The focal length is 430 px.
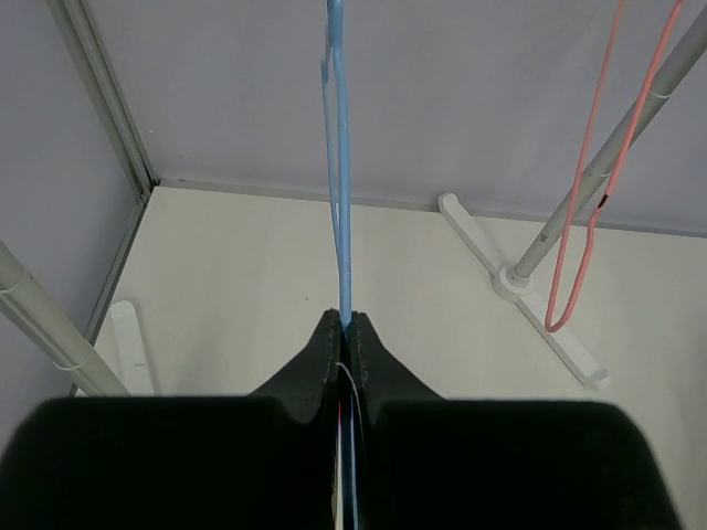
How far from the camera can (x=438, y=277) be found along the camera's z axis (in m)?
0.663

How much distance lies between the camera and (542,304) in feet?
2.075

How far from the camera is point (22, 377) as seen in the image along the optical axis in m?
0.475

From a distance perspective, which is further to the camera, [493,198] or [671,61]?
[493,198]

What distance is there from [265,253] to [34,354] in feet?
1.018

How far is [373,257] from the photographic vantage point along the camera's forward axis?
0.670 metres

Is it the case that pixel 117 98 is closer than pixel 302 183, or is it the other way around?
pixel 117 98

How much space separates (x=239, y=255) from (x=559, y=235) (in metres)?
0.444

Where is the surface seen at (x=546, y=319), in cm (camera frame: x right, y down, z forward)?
(27.6, 7.3, 61.8)

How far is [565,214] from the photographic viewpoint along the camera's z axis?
0.510 meters

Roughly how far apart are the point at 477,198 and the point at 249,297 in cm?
41.7

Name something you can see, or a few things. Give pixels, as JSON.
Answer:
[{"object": "blue hanger", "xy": [340, 166]}, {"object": "pink hanger", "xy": [602, 202]}]

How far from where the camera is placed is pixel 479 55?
1.730ft

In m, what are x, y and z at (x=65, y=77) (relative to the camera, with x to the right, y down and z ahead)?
(-0.342, -0.226, 0.502)

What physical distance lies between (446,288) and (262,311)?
0.902 ft

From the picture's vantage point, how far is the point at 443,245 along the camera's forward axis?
2.293 feet

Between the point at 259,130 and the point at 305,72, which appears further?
the point at 259,130

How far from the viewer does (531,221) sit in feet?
2.474
